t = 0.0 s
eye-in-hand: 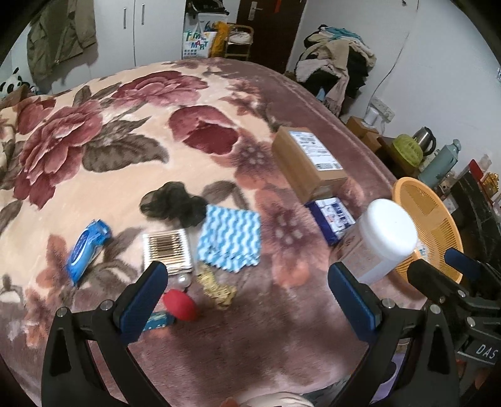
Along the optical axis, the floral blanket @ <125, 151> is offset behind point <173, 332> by 16.0 centimetres.
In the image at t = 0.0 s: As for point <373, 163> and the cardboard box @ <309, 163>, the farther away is point <373, 163>.
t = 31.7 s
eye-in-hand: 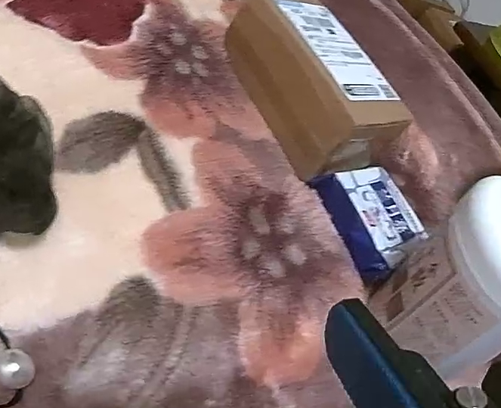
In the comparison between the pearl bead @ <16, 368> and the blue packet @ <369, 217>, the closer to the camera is the pearl bead.
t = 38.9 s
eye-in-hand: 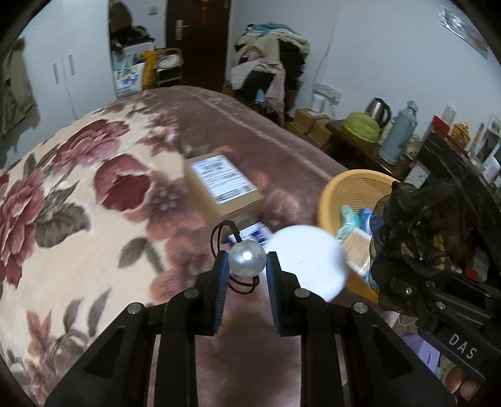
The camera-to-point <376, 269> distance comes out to 10.4 centimetres.
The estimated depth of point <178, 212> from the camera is 38.3 centimetres.
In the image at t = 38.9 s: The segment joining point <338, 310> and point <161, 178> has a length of 45.8 centimetres.
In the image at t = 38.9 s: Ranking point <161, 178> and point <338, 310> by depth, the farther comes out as point <161, 178>.
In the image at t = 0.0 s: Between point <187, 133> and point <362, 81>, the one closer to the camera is point <187, 133>.
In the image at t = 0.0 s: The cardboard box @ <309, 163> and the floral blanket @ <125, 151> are 42.1 centimetres apart.
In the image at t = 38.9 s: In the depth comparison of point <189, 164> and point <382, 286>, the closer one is point <382, 286>.
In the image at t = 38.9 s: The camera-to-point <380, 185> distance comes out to 34.7 centimetres.
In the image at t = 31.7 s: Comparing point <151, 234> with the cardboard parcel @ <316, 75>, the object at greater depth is the cardboard parcel @ <316, 75>.
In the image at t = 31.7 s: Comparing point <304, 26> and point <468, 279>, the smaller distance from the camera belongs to point <468, 279>.
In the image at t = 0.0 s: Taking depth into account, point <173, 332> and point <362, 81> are 192.1 centimetres apart.
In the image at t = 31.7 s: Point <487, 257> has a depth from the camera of 24.3 centimetres.
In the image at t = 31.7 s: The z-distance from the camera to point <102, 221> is 29.8 centimetres.
